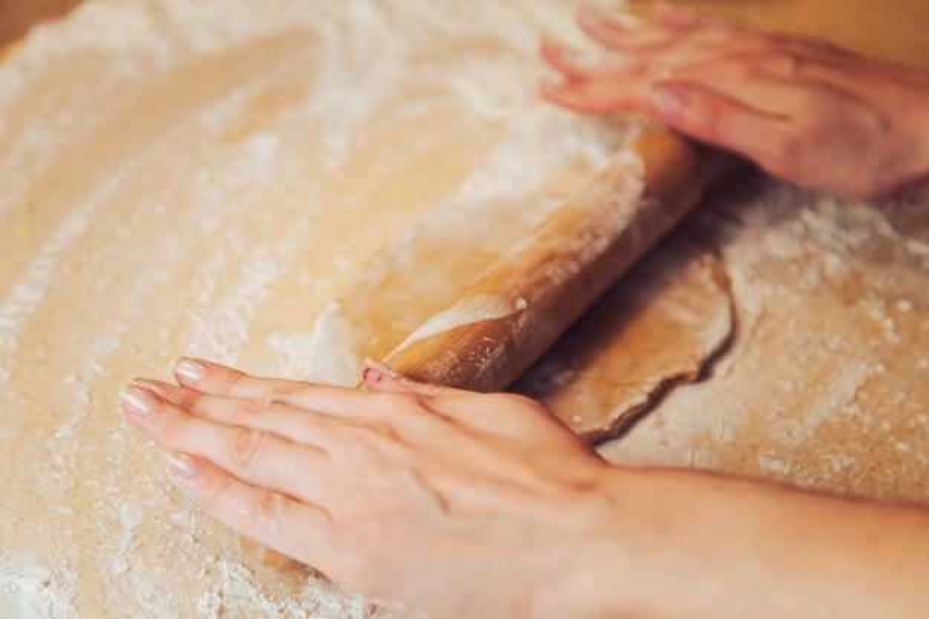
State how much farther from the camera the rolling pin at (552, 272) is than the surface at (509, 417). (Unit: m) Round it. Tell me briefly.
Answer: 0.10 m farther.
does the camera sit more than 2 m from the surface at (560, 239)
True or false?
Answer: False
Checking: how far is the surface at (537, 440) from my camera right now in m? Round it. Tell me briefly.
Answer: Looks like 0.54 m.
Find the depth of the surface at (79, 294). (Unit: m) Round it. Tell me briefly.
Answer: Around 0.69 m.
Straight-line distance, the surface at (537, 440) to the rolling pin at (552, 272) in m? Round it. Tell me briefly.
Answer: roughly 0.13 m
